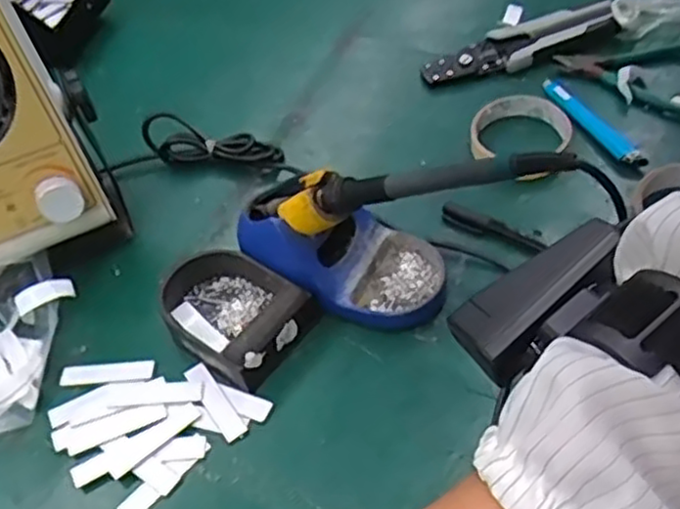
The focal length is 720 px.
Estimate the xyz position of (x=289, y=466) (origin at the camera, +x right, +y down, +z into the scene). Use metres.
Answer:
(-0.031, 0.134, 0.454)

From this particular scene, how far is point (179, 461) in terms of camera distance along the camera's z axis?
461mm

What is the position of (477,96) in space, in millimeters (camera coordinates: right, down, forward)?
(122, -138, 634)

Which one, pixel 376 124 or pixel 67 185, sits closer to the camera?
pixel 67 185

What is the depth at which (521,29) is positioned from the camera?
2.193 ft

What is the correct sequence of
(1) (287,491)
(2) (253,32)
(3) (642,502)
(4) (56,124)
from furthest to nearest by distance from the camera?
(2) (253,32) > (4) (56,124) > (1) (287,491) > (3) (642,502)

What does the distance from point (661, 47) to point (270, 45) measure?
13.94 inches

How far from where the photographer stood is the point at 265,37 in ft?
2.314

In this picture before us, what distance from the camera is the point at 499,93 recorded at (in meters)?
0.629

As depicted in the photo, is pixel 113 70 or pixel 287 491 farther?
pixel 113 70

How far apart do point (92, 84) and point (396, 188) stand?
1.283 ft

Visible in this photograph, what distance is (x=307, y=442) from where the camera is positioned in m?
0.463

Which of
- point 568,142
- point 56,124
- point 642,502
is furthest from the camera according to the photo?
point 568,142

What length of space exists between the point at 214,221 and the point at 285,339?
0.468ft

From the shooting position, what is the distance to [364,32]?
706mm

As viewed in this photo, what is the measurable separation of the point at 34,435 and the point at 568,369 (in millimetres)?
402

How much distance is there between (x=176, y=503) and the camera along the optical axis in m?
0.446

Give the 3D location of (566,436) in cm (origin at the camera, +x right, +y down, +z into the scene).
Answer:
(5.9, 4.8, 18.3)

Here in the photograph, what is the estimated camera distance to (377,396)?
472 mm

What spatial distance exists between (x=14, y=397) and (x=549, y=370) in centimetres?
41.5

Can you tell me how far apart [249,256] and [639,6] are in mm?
408

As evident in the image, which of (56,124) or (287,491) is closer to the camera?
(287,491)

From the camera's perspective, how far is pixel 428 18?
0.717m
